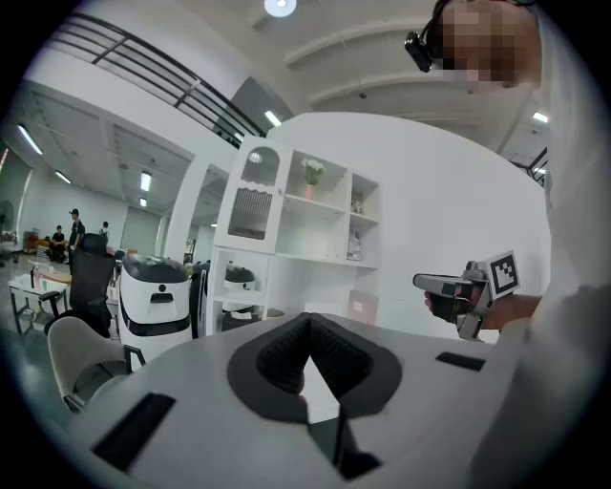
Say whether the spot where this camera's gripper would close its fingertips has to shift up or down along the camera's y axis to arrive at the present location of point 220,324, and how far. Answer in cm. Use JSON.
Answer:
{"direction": "down", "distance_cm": 41.5}

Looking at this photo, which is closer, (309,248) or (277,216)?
(277,216)

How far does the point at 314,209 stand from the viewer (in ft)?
2.968

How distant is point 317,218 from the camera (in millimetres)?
1048

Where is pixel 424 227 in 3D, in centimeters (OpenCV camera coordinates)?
(87.0, -10.7, 90.0)

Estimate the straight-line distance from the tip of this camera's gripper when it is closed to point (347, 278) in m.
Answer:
1.149

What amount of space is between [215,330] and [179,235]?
135.5 centimetres

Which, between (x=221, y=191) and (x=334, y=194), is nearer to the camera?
(x=334, y=194)

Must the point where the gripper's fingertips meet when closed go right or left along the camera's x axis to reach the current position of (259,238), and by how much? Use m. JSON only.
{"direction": "left", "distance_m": 0.243}

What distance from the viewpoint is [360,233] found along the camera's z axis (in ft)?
3.666

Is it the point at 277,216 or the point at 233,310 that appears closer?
the point at 277,216

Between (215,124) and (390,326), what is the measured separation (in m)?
3.399

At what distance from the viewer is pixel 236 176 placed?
662mm

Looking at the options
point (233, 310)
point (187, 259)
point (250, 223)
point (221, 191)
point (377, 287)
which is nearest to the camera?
point (250, 223)

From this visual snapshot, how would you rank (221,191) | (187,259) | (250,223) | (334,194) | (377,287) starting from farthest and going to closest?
(187,259) > (221,191) > (334,194) > (377,287) > (250,223)

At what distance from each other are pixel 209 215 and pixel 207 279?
4.363m

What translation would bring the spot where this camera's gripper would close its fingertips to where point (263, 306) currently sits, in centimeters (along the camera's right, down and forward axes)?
(-23.4, 27.3, 57.3)

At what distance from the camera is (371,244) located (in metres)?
1.009

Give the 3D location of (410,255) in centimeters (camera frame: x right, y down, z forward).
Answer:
(74.6, 9.7, 91.8)

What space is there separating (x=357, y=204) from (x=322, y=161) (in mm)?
475

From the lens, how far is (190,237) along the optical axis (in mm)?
5180

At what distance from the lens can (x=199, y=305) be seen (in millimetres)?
1205

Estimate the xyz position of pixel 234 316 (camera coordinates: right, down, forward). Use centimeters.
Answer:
(-42.5, 43.5, 73.5)

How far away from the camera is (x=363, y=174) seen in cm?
95.7

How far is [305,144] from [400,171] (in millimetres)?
1349

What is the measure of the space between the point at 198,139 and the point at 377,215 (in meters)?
2.297

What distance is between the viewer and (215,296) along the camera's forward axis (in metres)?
0.611
